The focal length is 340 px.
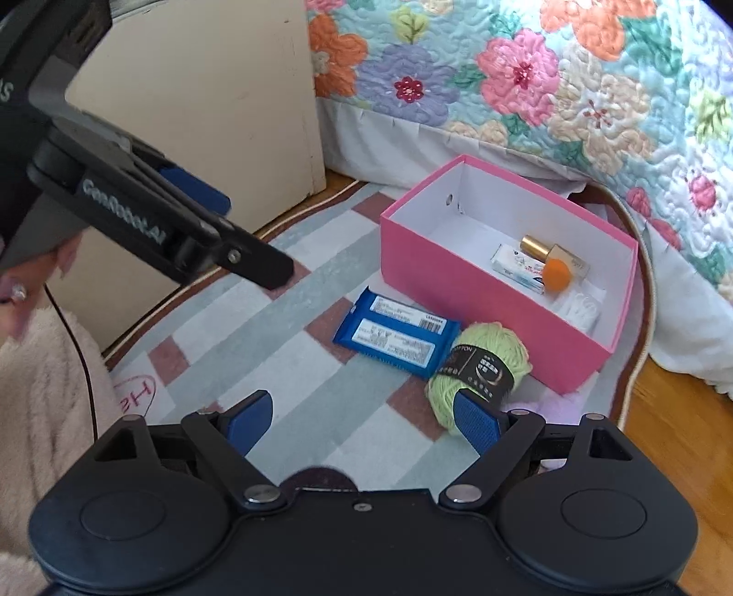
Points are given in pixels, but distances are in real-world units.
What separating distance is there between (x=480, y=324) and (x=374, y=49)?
0.43m

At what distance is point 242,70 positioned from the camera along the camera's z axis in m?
0.33

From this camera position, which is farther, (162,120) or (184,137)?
(184,137)

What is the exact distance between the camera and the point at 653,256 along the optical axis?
1.039ft

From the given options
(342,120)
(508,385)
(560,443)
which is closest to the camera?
(560,443)

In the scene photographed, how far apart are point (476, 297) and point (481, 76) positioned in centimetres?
35.9

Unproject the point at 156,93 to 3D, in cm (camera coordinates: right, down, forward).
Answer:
(-23.4, -25.4, 27.0)

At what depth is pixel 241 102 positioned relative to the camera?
0.36 metres

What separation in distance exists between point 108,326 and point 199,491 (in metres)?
0.47

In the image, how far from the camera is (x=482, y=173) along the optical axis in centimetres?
43.9

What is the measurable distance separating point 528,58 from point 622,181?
0.692 feet

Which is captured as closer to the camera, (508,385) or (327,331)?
(508,385)

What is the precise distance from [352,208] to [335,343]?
0.26 meters

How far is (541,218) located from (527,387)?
237 mm

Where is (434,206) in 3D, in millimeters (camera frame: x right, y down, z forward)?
(100, -156, 457)

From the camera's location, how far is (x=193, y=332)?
41.0 cm

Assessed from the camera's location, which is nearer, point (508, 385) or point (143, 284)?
point (508, 385)

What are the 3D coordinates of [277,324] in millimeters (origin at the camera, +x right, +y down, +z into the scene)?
(-106, 9, 411)

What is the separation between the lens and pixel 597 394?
33.6 cm

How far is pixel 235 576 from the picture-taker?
37 mm

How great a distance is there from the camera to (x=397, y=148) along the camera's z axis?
0.52 m

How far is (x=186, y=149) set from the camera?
0.35m

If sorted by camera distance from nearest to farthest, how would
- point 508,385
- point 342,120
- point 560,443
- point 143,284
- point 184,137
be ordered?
point 560,443 → point 508,385 → point 184,137 → point 143,284 → point 342,120
